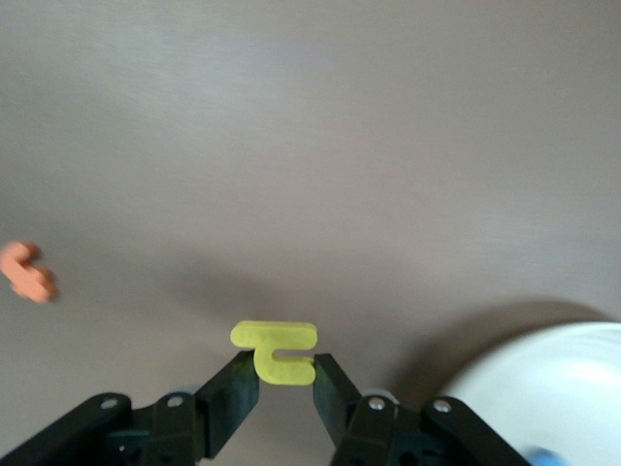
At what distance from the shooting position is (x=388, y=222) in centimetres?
20.3

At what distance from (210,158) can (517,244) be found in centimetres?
17.4

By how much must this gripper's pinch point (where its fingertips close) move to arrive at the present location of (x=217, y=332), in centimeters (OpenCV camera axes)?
(-4.1, -0.6, 4.1)

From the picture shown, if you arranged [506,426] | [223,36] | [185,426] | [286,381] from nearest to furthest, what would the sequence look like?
[185,426] → [286,381] → [223,36] → [506,426]

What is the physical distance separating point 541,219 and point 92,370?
261mm

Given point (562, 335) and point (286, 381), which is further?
point (562, 335)

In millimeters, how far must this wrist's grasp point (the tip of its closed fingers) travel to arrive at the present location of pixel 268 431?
74

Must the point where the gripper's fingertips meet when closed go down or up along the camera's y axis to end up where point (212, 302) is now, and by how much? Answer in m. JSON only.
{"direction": "up", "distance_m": 0.023}

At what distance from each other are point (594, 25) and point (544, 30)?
0.03 m

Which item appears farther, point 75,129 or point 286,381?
point 75,129

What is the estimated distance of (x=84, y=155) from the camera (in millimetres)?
191

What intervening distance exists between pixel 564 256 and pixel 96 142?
10.25 inches

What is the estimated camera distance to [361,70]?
194mm

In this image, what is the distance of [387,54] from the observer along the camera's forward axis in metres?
0.19

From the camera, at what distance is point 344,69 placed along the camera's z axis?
0.633 ft

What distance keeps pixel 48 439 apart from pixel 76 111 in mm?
160

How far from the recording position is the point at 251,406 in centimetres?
15.2

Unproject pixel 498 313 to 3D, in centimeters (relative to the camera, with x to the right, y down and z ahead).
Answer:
(10.5, 4.5, 21.2)

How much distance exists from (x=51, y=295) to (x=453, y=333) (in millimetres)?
220

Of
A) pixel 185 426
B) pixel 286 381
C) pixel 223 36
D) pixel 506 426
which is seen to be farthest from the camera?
pixel 506 426

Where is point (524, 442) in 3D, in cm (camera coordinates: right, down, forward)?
(12.2, 12.0, 21.4)

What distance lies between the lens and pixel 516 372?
8.05 inches

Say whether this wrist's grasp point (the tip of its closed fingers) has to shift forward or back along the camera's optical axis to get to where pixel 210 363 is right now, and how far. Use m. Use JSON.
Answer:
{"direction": "forward", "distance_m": 0.043}

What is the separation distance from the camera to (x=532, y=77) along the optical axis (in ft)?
0.65

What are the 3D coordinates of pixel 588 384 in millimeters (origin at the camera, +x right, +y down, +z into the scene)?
(157, 86, 212)

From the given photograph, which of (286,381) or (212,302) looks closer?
(286,381)

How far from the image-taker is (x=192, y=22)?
7.35 inches
